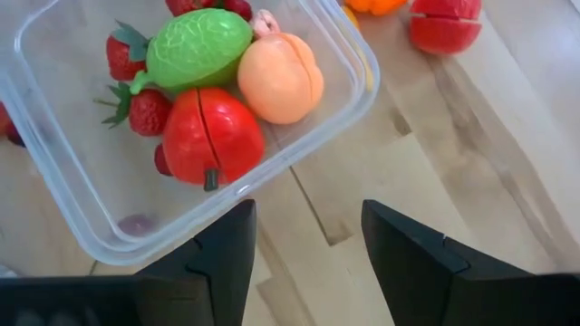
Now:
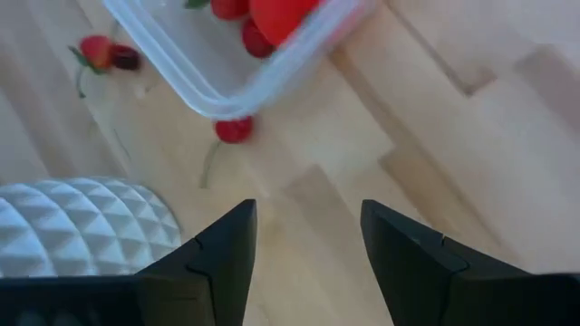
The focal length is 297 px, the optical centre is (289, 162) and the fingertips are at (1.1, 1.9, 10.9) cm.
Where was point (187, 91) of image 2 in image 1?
[82, 227]
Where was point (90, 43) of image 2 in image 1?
out of view
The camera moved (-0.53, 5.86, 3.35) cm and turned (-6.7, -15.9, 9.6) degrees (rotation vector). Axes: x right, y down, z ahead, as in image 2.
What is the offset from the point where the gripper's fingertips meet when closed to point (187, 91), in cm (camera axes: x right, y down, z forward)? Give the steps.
In image 1: (82, 227)
Lens distortion: small
With the camera's turn undone = (82, 227) rotated by (6.7, 15.9, -9.6) degrees = (198, 208)
Disparity in y = 208 - 91 = 117 px
Pixels from centre = 208 - 162 = 46 px
Depth = (focal length · move down - pixels from centre · move ahead) / disparity = (297 · 5.86 - 46 · 3.35) / 117 = (1740.42 - 154.1) / 117 = 1586.32 / 117 = 13.6 cm
Right of the camera = (x - centre x) · depth / focal length = (187 - 289) · 13.6 / 297 = -4.7 cm
Down from the camera = (y - centre y) · depth / focal length = (91 - 162) · 13.6 / 297 = -3.3 cm
From the fingertips = (right, down, depth) - fingertips = (-4.7, -3.3, 13.6) - (1.1, 1.9, 10.9) = (-5.8, -5.2, 2.7) cm
Would the fingertips close on that exact spot? no
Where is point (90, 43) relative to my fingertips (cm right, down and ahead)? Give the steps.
In image 1: out of view, so can't triangulate
Depth ≈ 22.4 cm
Right of the camera ≈ -15.3 cm
Down from the camera ≈ -9.1 cm
From the fingertips = (right, down, depth) - fingertips = (-15.3, -9.1, 22.4) - (1.1, 1.9, 10.9) = (-16.4, -11.0, 11.5) cm
Would the fingertips close on that exact spot? no
